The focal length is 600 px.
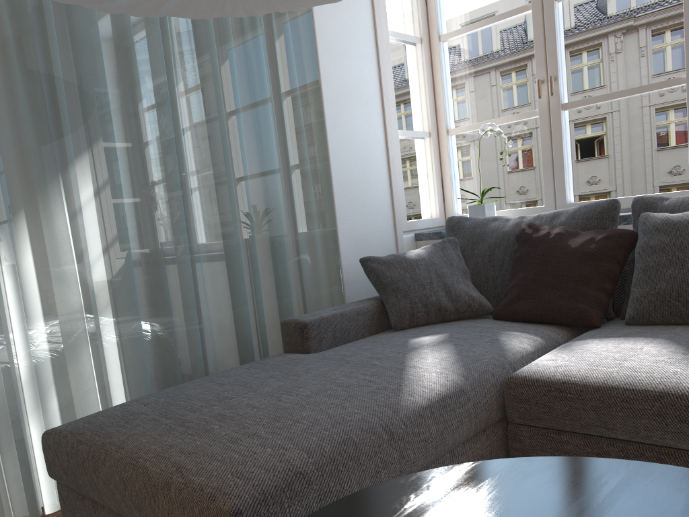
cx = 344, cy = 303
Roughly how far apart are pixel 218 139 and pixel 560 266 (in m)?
1.46

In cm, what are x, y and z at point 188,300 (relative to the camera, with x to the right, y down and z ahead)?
(-61, -1, 233)

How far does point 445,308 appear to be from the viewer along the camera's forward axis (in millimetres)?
2517

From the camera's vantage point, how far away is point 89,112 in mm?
2048

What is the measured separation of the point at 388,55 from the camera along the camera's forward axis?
10.5ft

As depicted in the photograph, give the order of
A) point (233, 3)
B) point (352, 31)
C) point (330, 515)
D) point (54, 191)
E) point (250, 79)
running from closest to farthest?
1. point (330, 515)
2. point (233, 3)
3. point (54, 191)
4. point (250, 79)
5. point (352, 31)

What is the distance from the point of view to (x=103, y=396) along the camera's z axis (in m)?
2.09

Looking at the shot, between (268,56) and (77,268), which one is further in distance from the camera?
(268,56)

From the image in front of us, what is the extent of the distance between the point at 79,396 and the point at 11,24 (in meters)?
1.21

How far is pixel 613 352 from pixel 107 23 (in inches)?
79.3

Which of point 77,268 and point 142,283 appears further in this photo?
point 142,283

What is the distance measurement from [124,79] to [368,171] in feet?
4.37

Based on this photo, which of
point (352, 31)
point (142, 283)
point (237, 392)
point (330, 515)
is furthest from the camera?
point (352, 31)

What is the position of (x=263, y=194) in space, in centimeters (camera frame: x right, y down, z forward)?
(-35, -48, 260)

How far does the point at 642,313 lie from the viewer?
6.78 feet

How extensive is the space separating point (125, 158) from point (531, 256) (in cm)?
161

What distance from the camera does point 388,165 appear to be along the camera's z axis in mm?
3221

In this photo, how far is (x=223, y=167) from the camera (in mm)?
2449

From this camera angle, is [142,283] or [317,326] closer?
[142,283]

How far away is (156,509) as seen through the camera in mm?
1286

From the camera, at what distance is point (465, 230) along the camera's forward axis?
2.82m

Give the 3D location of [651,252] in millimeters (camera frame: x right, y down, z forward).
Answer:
(1086, -178, 2104)

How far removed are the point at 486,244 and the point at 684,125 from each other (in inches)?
2283
